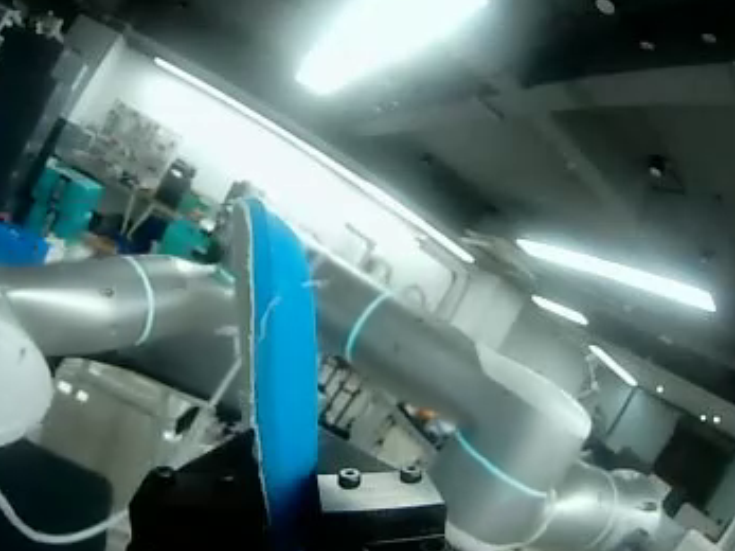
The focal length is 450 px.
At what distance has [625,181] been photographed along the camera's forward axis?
352.0cm

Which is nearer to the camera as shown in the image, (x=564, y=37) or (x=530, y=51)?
(x=564, y=37)

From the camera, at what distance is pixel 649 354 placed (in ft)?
18.148

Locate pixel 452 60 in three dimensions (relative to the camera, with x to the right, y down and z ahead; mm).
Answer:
(731, -1689, 3247)

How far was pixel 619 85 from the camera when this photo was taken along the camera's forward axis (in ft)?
6.711

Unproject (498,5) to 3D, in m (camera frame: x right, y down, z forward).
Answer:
(0.868, -1.611, 2.293)

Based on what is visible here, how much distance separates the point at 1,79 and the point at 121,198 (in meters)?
4.518

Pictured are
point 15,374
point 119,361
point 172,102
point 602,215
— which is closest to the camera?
point 15,374

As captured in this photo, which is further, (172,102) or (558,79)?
(172,102)

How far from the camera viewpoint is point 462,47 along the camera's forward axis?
2.835 metres

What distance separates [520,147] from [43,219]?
399.0 cm

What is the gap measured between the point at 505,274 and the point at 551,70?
4.045 meters

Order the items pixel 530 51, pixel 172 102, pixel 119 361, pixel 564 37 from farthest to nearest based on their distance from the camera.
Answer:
pixel 172 102 → pixel 530 51 → pixel 564 37 → pixel 119 361

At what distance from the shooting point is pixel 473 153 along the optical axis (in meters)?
4.816

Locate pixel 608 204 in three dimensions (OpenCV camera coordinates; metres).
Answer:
(2.333, -0.648, 3.802)

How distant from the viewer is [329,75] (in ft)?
11.973

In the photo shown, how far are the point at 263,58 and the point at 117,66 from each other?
2156mm

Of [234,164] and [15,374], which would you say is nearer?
[15,374]

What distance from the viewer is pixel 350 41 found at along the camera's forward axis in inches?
115.61

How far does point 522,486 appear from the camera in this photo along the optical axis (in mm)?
389

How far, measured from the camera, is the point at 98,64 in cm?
486.9

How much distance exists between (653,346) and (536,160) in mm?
3511

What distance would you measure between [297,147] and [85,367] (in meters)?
5.049
